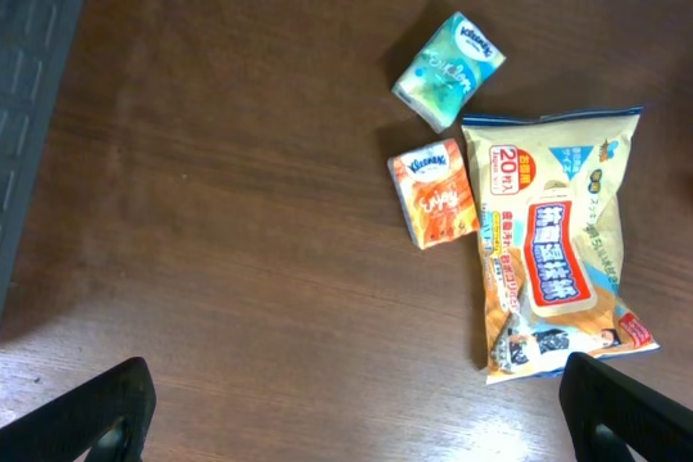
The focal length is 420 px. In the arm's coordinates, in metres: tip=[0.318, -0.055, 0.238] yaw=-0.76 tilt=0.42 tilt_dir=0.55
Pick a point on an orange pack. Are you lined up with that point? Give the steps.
Orange pack: pixel (429, 173)
Going straight down, the gripper lands at: (325, 255)
Offset right in the image ≈ 0.075 m
Offset up in the image ≈ 0.065 m
Image right, in the arm's axes = (cos(yaw), sin(yaw)) = (cos(-0.76), sin(-0.76)) = (0.725, -0.689)
Image up, in the arm's axes = (-sin(yaw), cos(yaw)) = (0.689, 0.725)
Move = offset right * image right + offset up * image up = 0.075 * (0.725, -0.689) + 0.065 * (0.689, 0.725) = (0.099, -0.005) m
Target = tip + move = (0.318, -0.055) + (0.099, -0.005) = (0.417, -0.060) m
Length of the move = sqrt(0.099^2 + (-0.005)^2) = 0.099 m
Lined up (within 0.02 m)? 0.099 >= 0.02, so no
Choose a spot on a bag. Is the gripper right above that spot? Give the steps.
Bag: pixel (548, 162)
Going straight down, the gripper lands at: (325, 255)
Offset right in the image ≈ 0.168 m
Offset up in the image ≈ 0.076 m
Image right, in the arm's axes = (cos(yaw), sin(yaw)) = (cos(-0.76), sin(-0.76)) = (0.725, -0.689)
Image up, in the arm's axes = (-sin(yaw), cos(yaw)) = (0.689, 0.725)
Move = offset right * image right + offset up * image up = 0.168 * (0.725, -0.689) + 0.076 * (0.689, 0.725) = (0.174, -0.061) m
Target = tip + move = (0.318, -0.055) + (0.174, -0.061) = (0.492, -0.116) m
Length of the move = sqrt(0.174^2 + (-0.061)^2) = 0.184 m
Lined up (within 0.02 m)? 0.184 >= 0.02, so no
